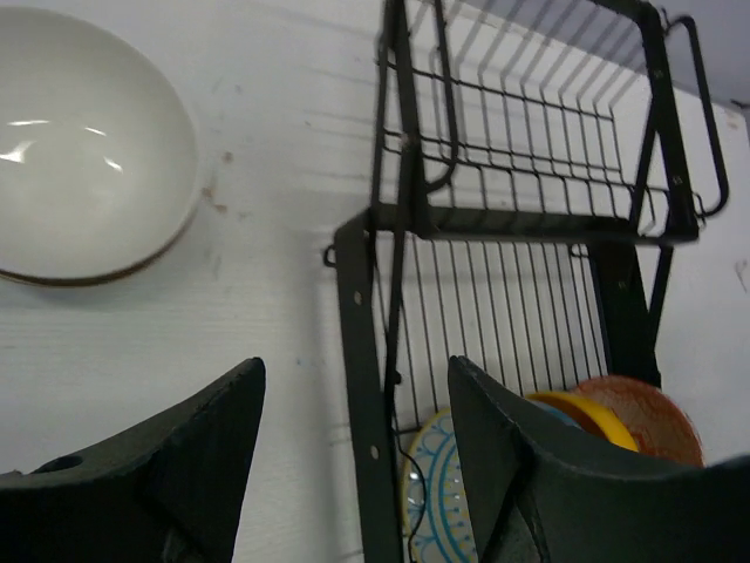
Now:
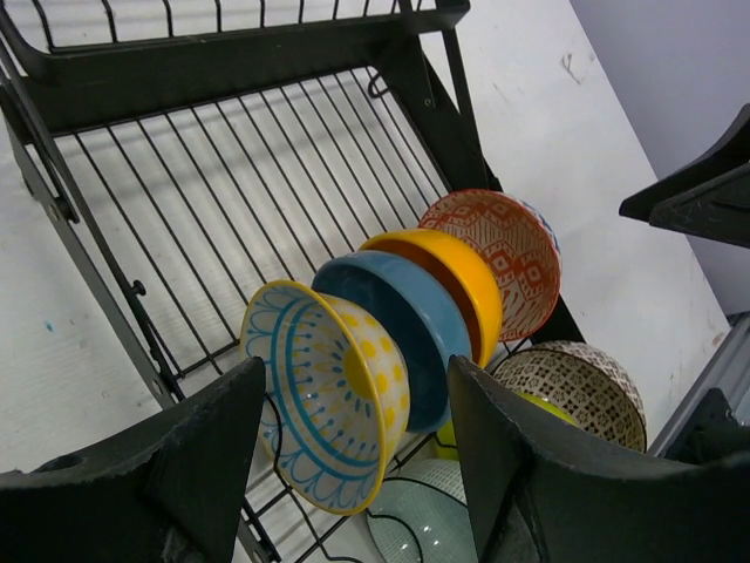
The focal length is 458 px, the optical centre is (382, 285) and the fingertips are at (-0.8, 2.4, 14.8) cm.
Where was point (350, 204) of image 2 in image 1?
[530, 340]
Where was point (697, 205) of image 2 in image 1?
out of view
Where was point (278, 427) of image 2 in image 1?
[421, 509]
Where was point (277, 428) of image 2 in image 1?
[419, 510]
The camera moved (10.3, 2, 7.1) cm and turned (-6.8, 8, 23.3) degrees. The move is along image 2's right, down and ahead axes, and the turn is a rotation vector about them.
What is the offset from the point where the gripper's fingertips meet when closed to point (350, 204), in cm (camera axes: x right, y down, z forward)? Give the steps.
Match in image 1: (530, 340)
Lens distortion: small
Corrected for the turn = (530, 340) rotated by (6.8, -8, -23.3) degrees = (462, 238)
Shift in x = 462 - 350 = 112 px
Pixels from centre = 462 - 382 = 80 px
Depth = (focal length · move right - pixels from centre · move ahead) / shift = (458 · 10.3 - 80 · 7.1) / 112 = (4717.4 - 568) / 112 = 4149.4 / 112 = 37.0 cm
Right of the camera = (x - centre x) · depth / focal length = (350 - 382) · 37.0 / 458 = -2.6 cm
Down from the camera = (y - centre y) · depth / focal length = (204 - 285) · 37.0 / 458 = -6.5 cm
From the fingertips = (right, down, depth) - fingertips = (-2.6, -6.5, 37.0) - (-0.8, 2.4, 14.8) = (-1.8, -8.9, 22.2) cm
Is that point where the fingertips would close? no
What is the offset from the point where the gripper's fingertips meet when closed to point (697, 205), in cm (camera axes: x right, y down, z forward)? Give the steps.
Match in image 1: out of view, so can't triangulate
Depth ≈ 29.1 cm
Right of the camera ≈ 20.3 cm
Down from the camera ≈ -5.1 cm
From the fingertips = (right, down, depth) - fingertips = (20.3, -5.1, 29.1) - (-0.8, 2.4, 14.8) = (21.1, -7.5, 14.3) cm
Is that point where the fingertips would close? no
